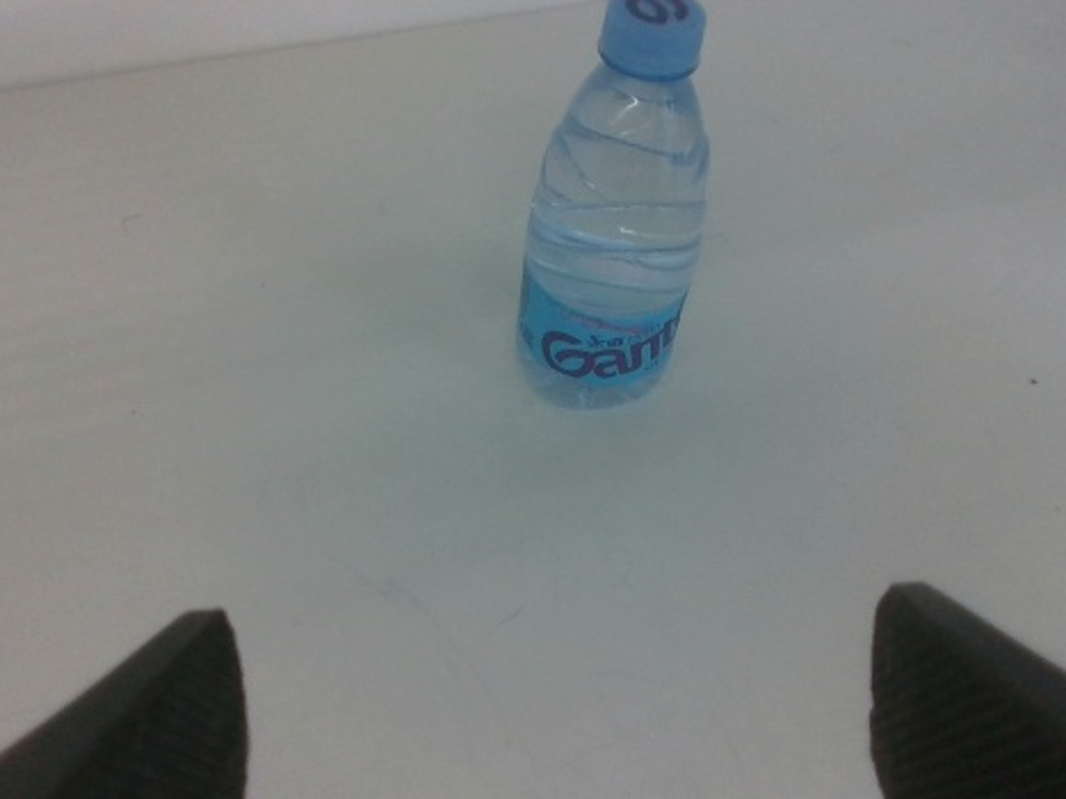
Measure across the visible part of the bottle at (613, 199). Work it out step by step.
Real span ≈ 6.0 cm
Endpoints: (534, 188), (704, 212)
Apparent span = √((704 − 534)² + (212 − 188)²) = 172 px
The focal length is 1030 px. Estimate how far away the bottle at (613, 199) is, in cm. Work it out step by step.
Depth = focal length × real span / apparent span = 1030 × 6.0 / 172 = 35.9 cm
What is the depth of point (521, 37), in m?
0.629
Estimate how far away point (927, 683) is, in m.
0.104
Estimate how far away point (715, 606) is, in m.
0.379
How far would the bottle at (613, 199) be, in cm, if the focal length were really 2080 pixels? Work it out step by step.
Depth = focal length × real span / apparent span = 2080 × 6.0 / 172 = 72.6 cm
